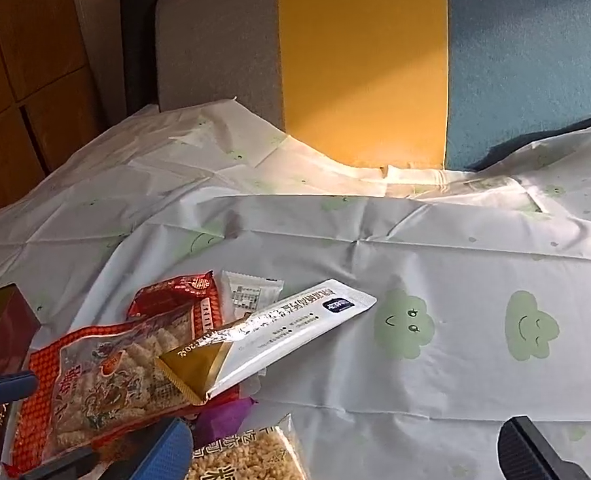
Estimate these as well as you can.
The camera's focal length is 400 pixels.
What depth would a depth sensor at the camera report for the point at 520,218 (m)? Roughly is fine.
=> 0.36 m from the camera.
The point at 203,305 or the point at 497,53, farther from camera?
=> The point at 497,53 is further away.
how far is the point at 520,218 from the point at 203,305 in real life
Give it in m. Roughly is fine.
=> Roughly 0.31 m in a straight line.
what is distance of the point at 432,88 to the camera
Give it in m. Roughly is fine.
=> Somewhere near 0.79 m.
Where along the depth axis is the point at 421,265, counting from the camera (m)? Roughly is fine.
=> Around 0.33 m.
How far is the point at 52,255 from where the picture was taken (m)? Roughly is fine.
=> 0.45 m.
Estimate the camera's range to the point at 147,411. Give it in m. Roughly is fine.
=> The depth is 0.21 m.
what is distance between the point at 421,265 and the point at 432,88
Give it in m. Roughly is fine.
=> Straight line: 0.61 m.
